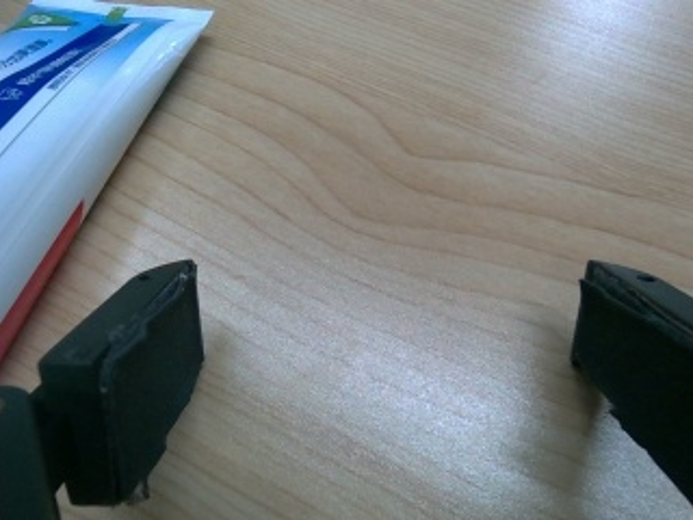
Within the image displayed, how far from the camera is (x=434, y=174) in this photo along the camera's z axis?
12.7 centimetres

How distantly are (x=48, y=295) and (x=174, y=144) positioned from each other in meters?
0.052

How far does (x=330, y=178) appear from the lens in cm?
12.7

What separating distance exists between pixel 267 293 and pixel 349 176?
3.9cm

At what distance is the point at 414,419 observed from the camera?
0.320 ft

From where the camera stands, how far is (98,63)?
0.121m

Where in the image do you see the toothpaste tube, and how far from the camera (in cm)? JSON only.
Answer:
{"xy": [7, 163], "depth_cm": 9.8}

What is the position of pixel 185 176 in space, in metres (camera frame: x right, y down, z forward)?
(-0.044, -0.023, 0.128)

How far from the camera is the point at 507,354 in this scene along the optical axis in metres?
0.104

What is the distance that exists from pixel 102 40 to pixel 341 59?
69 mm

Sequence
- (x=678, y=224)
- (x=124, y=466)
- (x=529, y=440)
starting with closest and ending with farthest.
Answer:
(x=124, y=466)
(x=529, y=440)
(x=678, y=224)

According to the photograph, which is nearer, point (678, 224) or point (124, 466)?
point (124, 466)

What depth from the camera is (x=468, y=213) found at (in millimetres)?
121

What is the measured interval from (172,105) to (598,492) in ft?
0.476

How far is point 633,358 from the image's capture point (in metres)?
0.072

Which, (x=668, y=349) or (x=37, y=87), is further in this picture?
(x=37, y=87)

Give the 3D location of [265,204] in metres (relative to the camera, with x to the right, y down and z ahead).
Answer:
(-0.021, -0.014, 0.123)

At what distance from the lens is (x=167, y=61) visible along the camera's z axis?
0.436 feet
